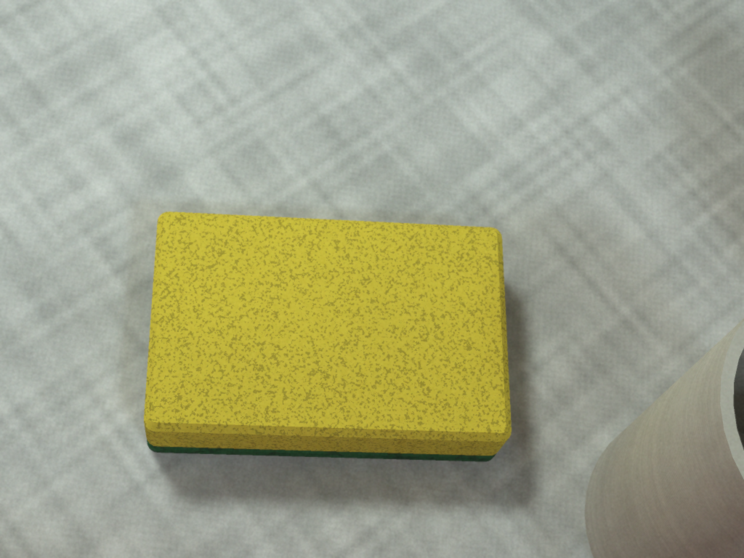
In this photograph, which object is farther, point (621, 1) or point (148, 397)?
point (621, 1)

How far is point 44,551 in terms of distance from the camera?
0.357 metres

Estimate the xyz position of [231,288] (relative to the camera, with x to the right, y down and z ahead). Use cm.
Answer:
(-4.1, 0.3, 36.7)

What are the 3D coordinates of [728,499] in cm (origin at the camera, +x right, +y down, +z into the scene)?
(7.9, 4.9, 28.4)

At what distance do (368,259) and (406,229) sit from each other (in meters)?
0.015

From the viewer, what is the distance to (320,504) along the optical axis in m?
0.371

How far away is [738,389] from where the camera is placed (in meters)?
0.365

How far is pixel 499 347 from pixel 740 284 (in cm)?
9.7

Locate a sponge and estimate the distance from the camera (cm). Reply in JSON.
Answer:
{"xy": [327, 339], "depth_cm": 36.5}

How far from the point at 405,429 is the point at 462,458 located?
1.17 inches

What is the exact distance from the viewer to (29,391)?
37.4 centimetres

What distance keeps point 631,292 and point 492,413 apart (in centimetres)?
7.7

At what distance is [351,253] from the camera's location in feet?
1.234

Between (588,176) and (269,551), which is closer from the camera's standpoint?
(269,551)

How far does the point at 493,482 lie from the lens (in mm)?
380

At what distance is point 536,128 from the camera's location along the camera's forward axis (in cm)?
43.0

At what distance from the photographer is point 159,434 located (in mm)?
353

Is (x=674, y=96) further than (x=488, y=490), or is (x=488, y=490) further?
(x=674, y=96)
